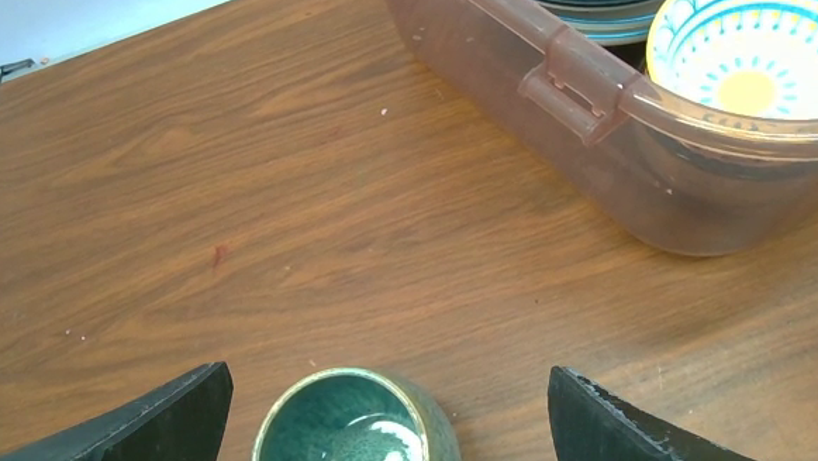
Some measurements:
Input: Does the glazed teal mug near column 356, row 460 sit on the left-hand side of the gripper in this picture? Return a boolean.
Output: true
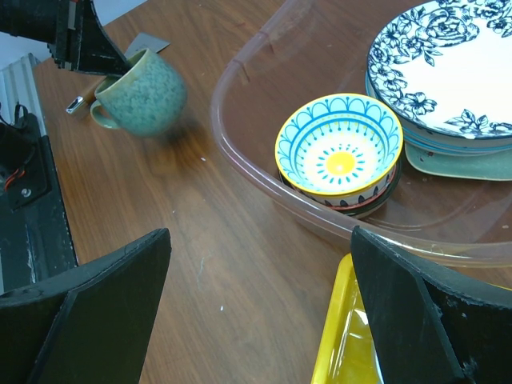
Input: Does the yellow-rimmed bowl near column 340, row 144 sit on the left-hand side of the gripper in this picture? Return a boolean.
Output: false
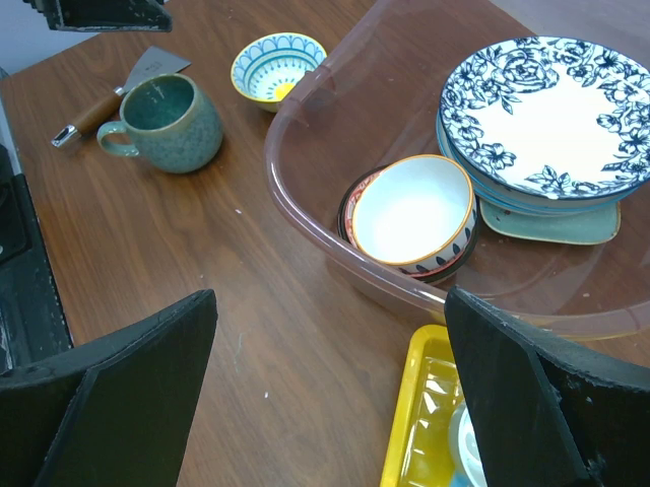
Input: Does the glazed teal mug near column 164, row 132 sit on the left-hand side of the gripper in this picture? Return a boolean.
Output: true
